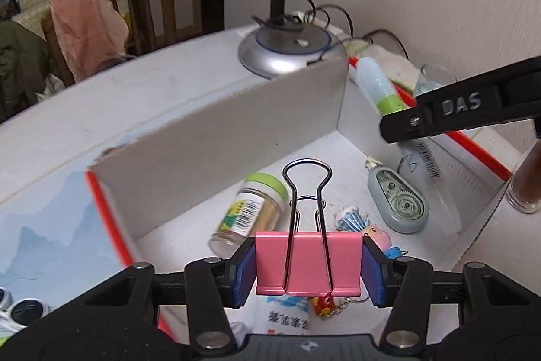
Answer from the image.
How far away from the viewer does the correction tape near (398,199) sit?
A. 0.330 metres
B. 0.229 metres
A
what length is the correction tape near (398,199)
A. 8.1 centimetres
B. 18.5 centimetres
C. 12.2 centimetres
A
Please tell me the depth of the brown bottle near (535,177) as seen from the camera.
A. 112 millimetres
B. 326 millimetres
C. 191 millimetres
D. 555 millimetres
B
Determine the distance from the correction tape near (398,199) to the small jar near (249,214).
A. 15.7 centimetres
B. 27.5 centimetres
A
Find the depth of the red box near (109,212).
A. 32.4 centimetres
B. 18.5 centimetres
B
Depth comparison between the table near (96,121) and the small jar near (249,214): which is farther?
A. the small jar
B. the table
B
